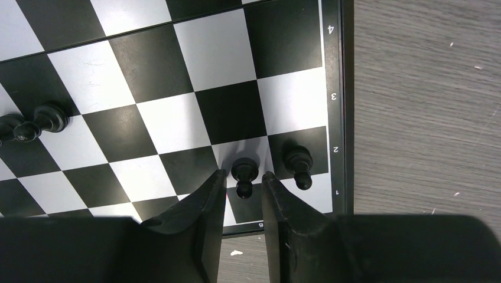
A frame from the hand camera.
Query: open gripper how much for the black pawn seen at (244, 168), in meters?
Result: 0.012 meters
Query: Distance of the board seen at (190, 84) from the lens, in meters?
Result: 0.125 meters
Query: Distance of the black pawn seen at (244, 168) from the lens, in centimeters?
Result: 14.3 centimeters
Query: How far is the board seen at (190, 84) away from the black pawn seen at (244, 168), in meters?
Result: 0.053 meters
